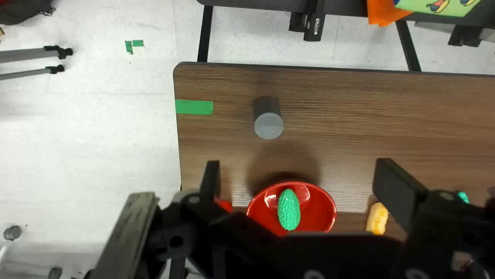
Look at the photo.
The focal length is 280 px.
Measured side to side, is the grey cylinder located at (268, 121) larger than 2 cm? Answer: Yes.
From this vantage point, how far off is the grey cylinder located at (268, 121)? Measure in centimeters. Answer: 40.6
